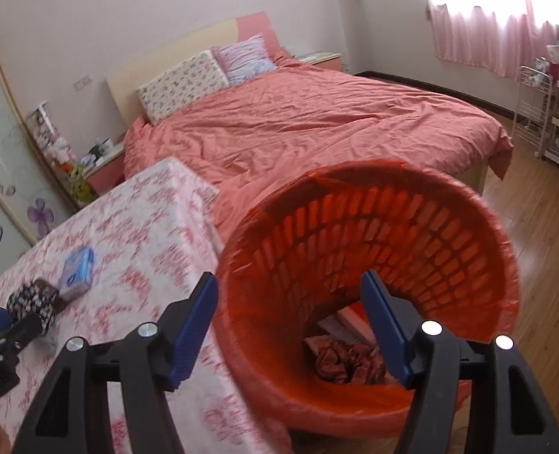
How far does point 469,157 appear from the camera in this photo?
69.5cm

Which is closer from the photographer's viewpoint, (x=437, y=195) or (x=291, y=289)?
(x=437, y=195)

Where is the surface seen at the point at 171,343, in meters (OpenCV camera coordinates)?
(-0.033, 0.036, 0.071)

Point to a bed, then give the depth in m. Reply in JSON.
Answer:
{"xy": [314, 122], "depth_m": 1.011}

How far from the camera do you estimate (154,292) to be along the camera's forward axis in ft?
0.786

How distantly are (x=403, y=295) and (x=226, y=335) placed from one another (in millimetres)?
317

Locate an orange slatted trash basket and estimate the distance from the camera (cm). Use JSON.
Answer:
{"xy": [444, 241], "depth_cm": 27.6}

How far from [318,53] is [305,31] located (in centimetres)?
27.8

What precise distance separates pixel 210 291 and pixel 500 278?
22.0 cm

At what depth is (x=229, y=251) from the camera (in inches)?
10.51

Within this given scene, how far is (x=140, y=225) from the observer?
0.333m

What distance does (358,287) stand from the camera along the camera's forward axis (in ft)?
1.419

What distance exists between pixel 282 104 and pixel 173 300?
1.274 metres

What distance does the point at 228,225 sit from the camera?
0.658 m

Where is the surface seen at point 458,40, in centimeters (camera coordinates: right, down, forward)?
(146.4, -150.9, 141.7)

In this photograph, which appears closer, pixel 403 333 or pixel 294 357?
pixel 403 333

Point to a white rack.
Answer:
(545, 123)

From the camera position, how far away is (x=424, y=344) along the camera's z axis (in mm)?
66

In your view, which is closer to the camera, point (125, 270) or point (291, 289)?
point (125, 270)

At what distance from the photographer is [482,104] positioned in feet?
5.407
